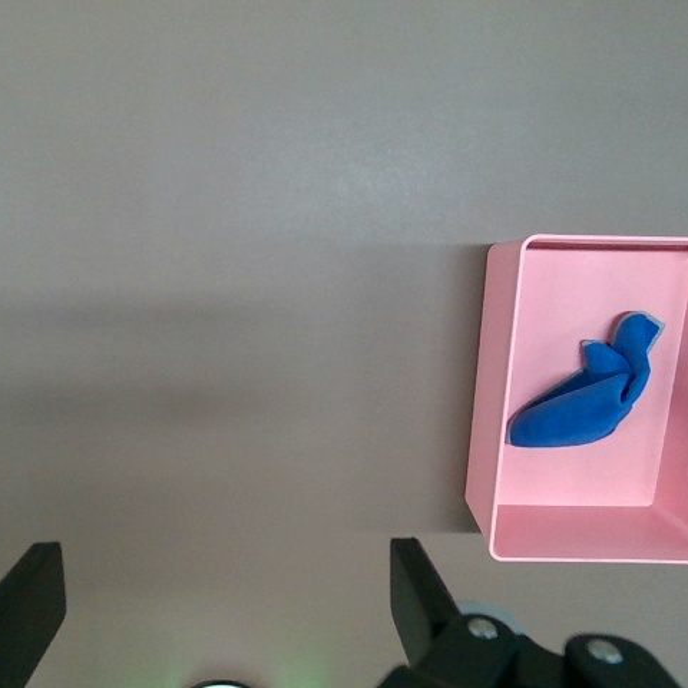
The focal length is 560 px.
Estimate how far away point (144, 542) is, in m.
0.67
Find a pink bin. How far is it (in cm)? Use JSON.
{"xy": [632, 495], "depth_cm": 64.8}
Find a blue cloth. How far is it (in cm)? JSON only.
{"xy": [582, 409], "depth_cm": 56.2}
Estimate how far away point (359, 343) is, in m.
0.61
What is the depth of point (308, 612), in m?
0.68
